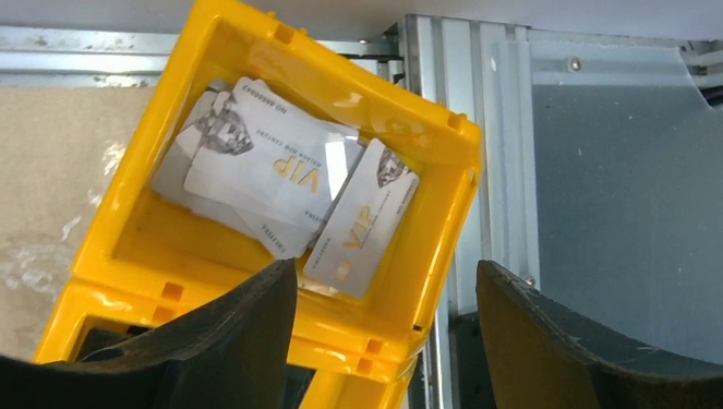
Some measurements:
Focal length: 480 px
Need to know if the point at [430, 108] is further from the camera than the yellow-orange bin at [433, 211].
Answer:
No.
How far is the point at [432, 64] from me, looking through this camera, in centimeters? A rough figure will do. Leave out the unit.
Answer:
30
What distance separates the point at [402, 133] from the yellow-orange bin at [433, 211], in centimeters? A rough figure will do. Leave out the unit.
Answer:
5
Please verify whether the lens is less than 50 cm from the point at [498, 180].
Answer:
Yes.
